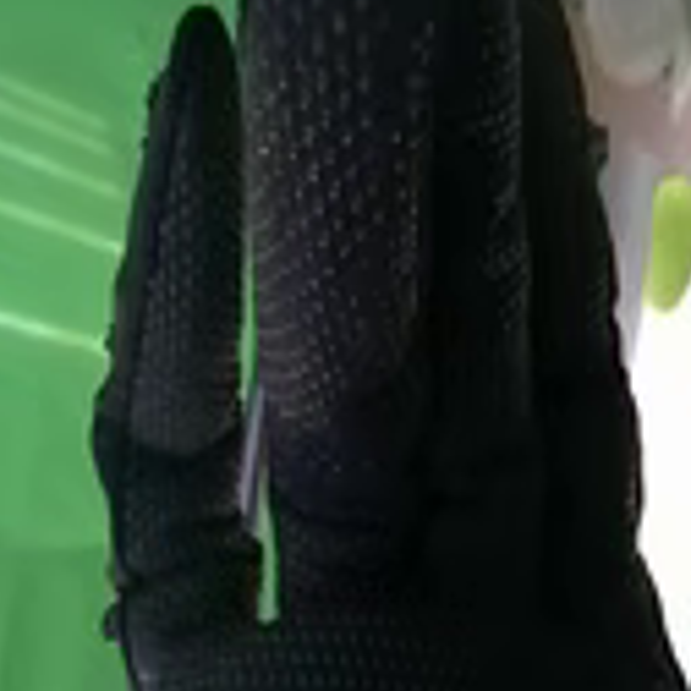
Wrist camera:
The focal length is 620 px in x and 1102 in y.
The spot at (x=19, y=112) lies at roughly 42.6 inches from the camera.
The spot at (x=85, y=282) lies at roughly 45.9 inches from the camera.
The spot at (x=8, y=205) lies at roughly 43.4 inches from the camera.
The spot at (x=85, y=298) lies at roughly 46.1 inches from the camera.
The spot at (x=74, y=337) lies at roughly 46.4 inches from the camera.
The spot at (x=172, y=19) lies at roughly 44.4 inches from the camera.
